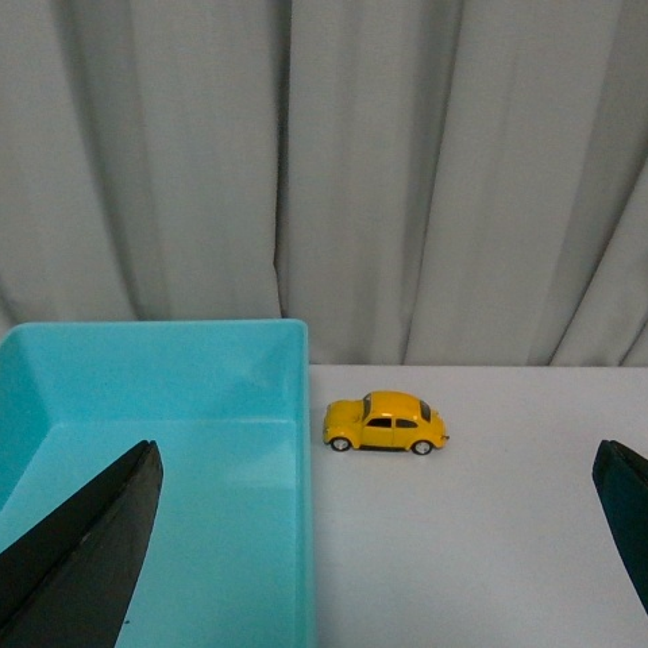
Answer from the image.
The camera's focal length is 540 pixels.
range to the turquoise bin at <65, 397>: 472 mm
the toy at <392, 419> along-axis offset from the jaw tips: 271 mm
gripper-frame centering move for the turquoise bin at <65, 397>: 233 mm to the left, then 217 mm down
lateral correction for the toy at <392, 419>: Right
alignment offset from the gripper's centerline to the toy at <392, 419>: 50 mm to the right, then 214 mm down
